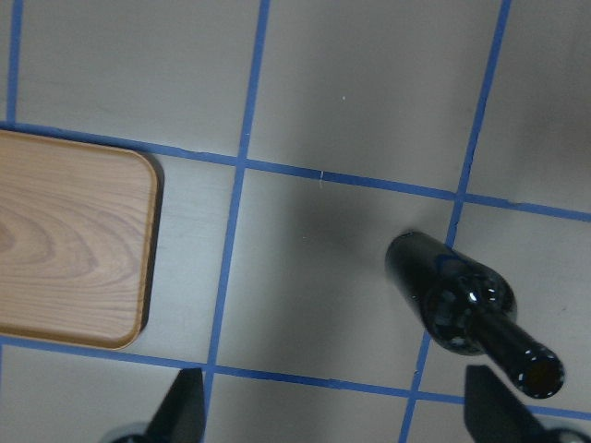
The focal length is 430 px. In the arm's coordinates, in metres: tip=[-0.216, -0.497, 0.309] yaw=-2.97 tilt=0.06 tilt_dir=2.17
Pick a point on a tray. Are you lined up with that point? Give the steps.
Tray: at (80, 202)
Spot straight below the gripper: (302, 229)
Error right in the picture ≈ -0.236 m
Error up in the picture ≈ 0.032 m
Picture right, in the arm's axes = (cos(yaw), sin(yaw)) = (cos(-2.97), sin(-2.97)) = (-0.985, -0.171)
Picture up, in the arm's axes = (-sin(yaw), cos(yaw)) = (0.171, -0.985)
Move = error right × picture right + error up × picture up = -0.236 × (-0.985, -0.171) + 0.032 × (0.171, -0.985) = (0.238, 0.009) m
Target = tip + move = (-0.216, -0.497) + (0.238, 0.009) = (0.022, -0.488) m
Distance to move = √(0.238² + 0.009²) = 0.238 m
Lined up (within 0.02 m)? 0.238 ≥ 0.02, so no
